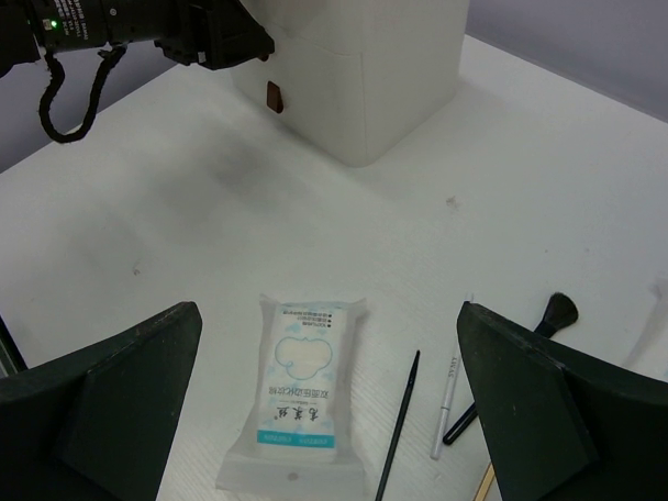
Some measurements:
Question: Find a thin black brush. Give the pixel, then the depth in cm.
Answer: (x=396, y=429), 36.0 centimeters

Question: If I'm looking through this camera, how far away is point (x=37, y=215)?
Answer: Approx. 52.9 centimeters.

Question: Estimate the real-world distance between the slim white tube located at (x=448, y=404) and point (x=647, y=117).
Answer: Approx. 42.4 centimeters.

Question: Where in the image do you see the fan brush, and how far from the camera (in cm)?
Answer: (x=554, y=312), 39.4 centimeters

